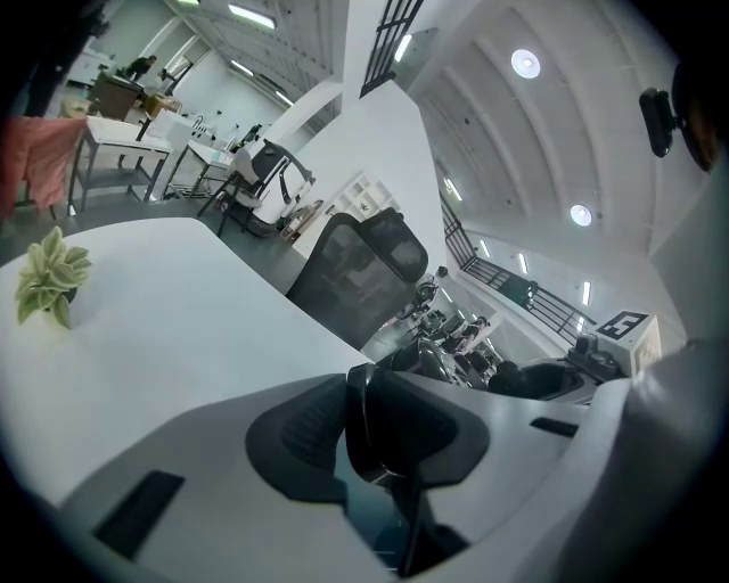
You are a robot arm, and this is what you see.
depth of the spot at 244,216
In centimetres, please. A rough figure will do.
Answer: 184cm.
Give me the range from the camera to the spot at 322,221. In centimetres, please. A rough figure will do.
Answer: 299cm.
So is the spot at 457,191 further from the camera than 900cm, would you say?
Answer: No.
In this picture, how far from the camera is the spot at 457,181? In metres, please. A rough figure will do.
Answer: 5.69m.
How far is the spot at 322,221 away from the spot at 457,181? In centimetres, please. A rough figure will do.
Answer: 599cm.
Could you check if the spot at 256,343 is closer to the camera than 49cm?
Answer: Yes.
